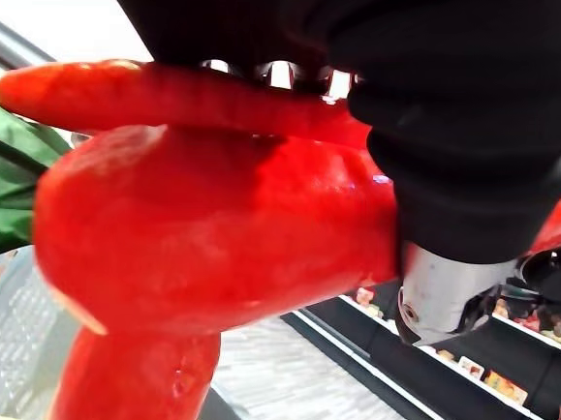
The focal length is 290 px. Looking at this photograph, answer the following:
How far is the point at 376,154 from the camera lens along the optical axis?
7.2 centimetres

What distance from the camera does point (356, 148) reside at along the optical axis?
9.5cm

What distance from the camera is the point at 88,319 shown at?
0.068 meters

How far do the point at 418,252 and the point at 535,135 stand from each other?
0.139ft

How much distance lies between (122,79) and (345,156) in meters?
0.062

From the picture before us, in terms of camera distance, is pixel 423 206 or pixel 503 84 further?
pixel 423 206

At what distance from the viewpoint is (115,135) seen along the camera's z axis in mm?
72

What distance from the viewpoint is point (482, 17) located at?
0.135 feet

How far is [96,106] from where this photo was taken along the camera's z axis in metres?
0.077

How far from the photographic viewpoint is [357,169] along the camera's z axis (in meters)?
0.088

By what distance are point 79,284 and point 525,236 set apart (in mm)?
104

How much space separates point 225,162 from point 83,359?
0.062 metres

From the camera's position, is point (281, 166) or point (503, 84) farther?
point (281, 166)

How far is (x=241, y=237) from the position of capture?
0.069 meters

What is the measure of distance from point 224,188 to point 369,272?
0.166ft

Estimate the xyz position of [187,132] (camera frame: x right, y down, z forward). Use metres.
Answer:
(-0.023, -0.019, 0.074)

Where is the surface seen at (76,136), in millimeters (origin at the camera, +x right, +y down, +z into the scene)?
(-66, -23, 98)

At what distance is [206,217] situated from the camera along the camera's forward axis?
0.217 feet

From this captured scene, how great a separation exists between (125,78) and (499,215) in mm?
94

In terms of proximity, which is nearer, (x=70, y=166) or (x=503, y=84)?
(x=503, y=84)

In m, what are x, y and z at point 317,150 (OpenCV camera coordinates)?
(0.011, -0.017, 0.085)
